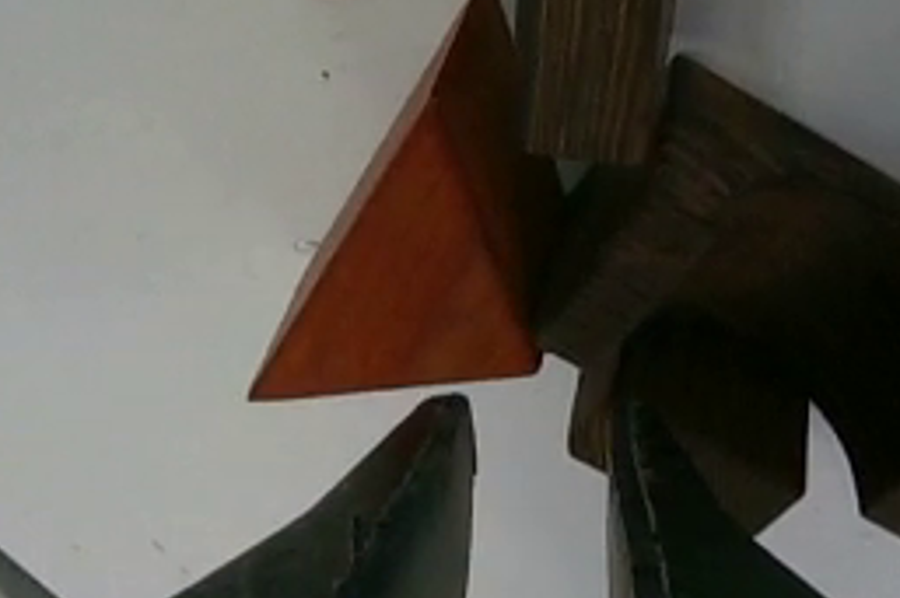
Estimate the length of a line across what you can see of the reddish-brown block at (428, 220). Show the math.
Physical span: about 2.3 cm
Endpoints: (359, 183), (535, 277)
Span in the image = sqrt((535 - 359)^2 + (277 - 183)^2) = 200 px
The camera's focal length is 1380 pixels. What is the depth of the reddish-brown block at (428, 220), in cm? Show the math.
Distance = focal length * physical span / span in the image = 1380 * 2.3 / 200 = 15.9 cm
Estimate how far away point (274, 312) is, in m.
0.214
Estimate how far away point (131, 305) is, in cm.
21.8
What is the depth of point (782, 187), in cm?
16.9
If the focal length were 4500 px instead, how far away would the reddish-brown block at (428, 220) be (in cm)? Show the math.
Distance = focal length * physical span / span in the image = 4500 * 2.3 / 200 = 51.8 cm
